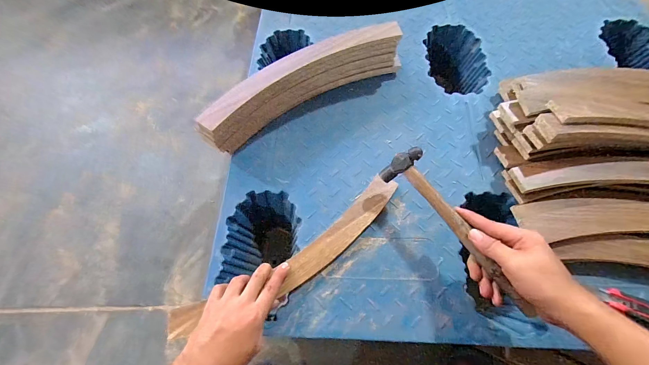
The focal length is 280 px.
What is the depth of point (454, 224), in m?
0.40
